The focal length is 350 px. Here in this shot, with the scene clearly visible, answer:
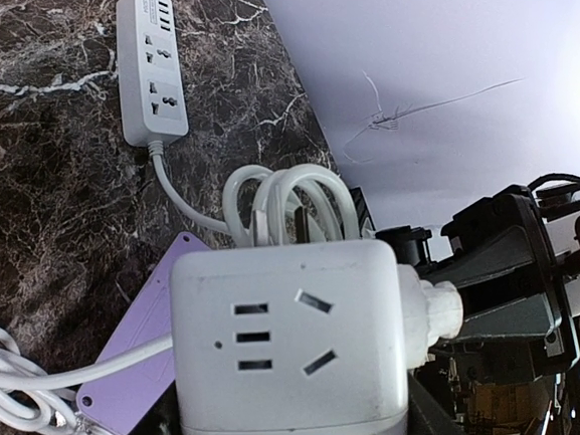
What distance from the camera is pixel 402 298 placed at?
0.285 feet

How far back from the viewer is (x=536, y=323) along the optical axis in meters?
0.120

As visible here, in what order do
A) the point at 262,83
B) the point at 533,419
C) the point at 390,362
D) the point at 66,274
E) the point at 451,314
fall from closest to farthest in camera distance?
the point at 390,362 → the point at 451,314 → the point at 66,274 → the point at 262,83 → the point at 533,419

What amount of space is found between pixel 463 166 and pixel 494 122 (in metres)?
0.114

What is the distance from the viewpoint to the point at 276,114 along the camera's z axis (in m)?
0.488

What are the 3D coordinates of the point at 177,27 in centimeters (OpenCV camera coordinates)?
(-12.7, -21.3, 33.4)

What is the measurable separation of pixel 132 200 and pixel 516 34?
2.143ft

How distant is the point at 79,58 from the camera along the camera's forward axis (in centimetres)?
22.4

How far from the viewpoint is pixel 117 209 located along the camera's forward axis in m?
0.241

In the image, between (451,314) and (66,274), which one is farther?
(66,274)

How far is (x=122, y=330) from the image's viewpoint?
0.577 feet

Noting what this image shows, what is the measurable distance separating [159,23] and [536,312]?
35.0 cm

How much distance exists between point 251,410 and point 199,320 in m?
0.024

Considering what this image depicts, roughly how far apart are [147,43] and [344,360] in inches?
11.42

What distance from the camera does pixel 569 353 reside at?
0.400 ft

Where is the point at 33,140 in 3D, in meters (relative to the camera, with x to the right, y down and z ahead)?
(-0.175, -0.052, 0.187)

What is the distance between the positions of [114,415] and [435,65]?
2.208 feet

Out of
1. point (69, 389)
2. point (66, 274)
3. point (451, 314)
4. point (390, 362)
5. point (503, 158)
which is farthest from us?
point (503, 158)

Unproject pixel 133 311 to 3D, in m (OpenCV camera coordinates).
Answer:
(-0.092, 0.056, 0.185)

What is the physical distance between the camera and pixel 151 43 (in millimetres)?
257

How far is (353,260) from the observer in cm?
7.7

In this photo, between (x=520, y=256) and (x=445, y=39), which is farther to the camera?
(x=445, y=39)

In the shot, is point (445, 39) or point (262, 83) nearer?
point (262, 83)
